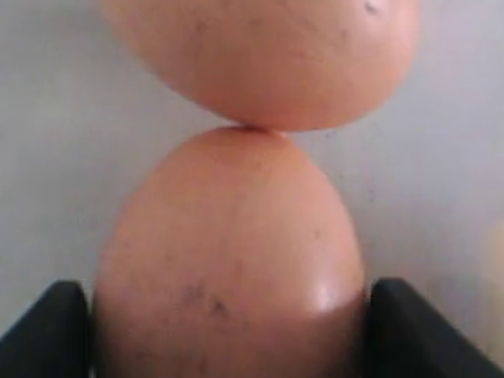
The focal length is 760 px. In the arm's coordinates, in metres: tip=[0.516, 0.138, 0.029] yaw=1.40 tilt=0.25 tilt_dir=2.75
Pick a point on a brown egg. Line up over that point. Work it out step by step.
Brown egg: at (231, 288)
Spot straight below the gripper: (230, 337)
Error right in the image: about -0.002 m
Error up in the image: about 0.015 m
Image right, in the arm's axes = (cos(yaw), sin(yaw)) = (cos(1.40), sin(1.40)) = (0.170, 0.985)
Image up, in the arm's axes = (-sin(yaw), cos(yaw)) = (-0.985, 0.170)
Move = error right * image right + error up * image up = -0.002 * (0.170, 0.985) + 0.015 * (-0.985, 0.170) = (-0.015, 0.001) m
Goal = tip + move = (0.516, 0.138) + (-0.015, 0.001) = (0.501, 0.139) m
Length of the move = sqrt((-0.015)^2 + 0.001^2) = 0.015 m
Already lined up (within 0.02 m)? 0.015 < 0.02, so yes
